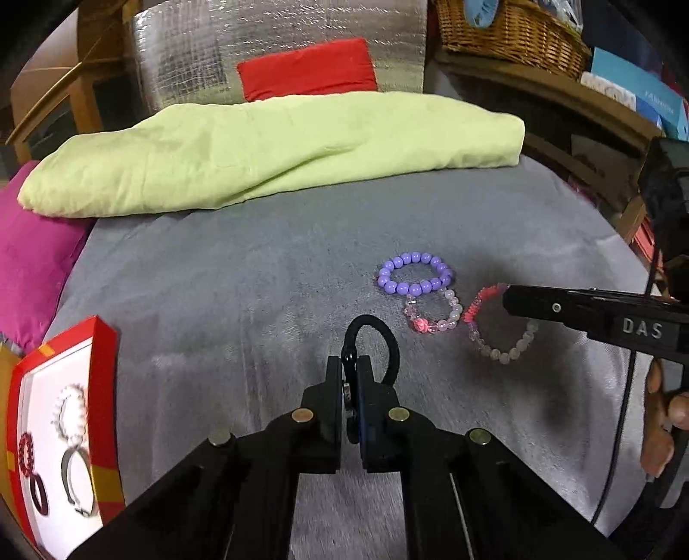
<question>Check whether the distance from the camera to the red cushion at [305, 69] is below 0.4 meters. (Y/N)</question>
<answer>N</answer>
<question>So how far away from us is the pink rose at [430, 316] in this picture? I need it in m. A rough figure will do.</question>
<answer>about 0.19 meters</answer>
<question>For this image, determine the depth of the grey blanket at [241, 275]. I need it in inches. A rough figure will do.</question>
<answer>about 9 inches</answer>
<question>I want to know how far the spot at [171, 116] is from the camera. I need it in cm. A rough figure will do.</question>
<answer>about 37 centimeters</answer>
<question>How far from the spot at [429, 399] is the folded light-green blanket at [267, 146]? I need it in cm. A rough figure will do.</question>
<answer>about 33 centimeters</answer>
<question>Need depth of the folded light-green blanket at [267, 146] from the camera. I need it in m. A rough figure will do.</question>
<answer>about 0.29 meters</answer>
